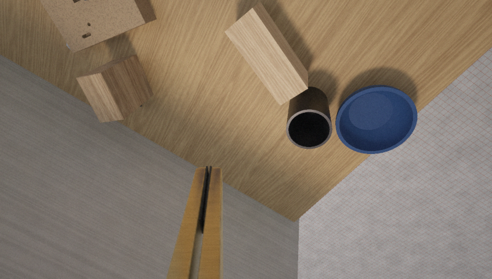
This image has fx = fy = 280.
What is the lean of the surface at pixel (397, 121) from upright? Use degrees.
38
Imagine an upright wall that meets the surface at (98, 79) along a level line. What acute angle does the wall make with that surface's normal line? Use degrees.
0
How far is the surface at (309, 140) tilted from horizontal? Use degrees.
90
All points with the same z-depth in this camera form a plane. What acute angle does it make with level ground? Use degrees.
34
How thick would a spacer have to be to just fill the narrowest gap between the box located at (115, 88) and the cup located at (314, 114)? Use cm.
21.8
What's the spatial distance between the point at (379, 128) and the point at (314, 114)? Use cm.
9.5
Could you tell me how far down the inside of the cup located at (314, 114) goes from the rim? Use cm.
6.8
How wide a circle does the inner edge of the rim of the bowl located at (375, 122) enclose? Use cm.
8.9
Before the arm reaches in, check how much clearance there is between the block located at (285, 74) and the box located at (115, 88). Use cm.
16.1
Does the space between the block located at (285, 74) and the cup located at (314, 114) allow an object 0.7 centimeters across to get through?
Yes
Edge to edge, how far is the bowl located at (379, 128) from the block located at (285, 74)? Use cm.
5.5
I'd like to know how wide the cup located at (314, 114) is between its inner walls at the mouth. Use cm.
5.0
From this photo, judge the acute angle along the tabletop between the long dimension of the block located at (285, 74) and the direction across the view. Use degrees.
51
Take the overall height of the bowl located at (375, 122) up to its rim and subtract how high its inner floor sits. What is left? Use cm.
3.2
